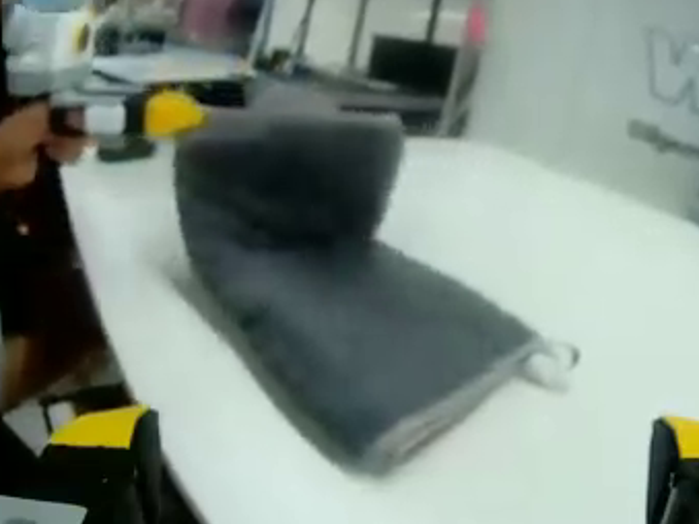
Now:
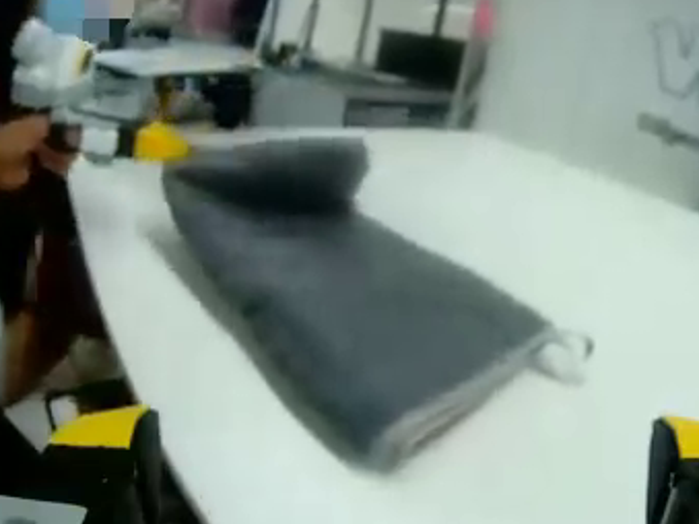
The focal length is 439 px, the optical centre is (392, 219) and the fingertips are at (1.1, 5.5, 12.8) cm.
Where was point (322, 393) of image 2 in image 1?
[318, 400]
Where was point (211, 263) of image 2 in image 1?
[211, 274]
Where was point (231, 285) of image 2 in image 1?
[230, 298]
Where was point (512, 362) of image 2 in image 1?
[500, 370]
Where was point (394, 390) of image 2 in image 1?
[390, 398]
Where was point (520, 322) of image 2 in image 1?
[508, 332]
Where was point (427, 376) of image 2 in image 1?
[421, 384]
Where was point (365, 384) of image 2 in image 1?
[362, 391]
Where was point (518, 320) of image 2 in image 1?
[506, 330]
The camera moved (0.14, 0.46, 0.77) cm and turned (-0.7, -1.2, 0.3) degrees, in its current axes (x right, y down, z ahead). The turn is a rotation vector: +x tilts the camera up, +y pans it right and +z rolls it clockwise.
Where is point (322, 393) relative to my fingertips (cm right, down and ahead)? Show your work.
Same point in image 1: (318, 400)
Lens distortion: too large to triangulate
Depth by eye ≈ 20.7 cm
Right of the camera ≈ -3.5 cm
Down from the camera ≈ 8.8 cm
From the fingertips = (right, down, depth) - fingertips = (-3.5, 8.8, 20.7) - (1.1, 5.5, 12.8) = (-4.6, 3.3, 7.9) cm
Would closing now pinch that exact spot? no
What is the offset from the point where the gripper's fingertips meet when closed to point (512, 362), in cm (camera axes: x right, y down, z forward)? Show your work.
Same point in image 1: (500, 370)
Lens distortion: small
With the camera's turn undone = (500, 370) rotated by (0.7, 1.2, -0.3) degrees = (510, 364)
Shift in x = 510 - 512 = -2 px, too small to triangulate
Depth by eye ≈ 25.5 cm
Right of the camera ≈ 7.4 cm
Down from the camera ≈ 8.9 cm
From the fingertips = (right, down, depth) - fingertips = (7.4, 8.9, 25.5) - (1.1, 5.5, 12.8) = (6.3, 3.4, 12.7) cm
Would closing now pinch that exact spot? no
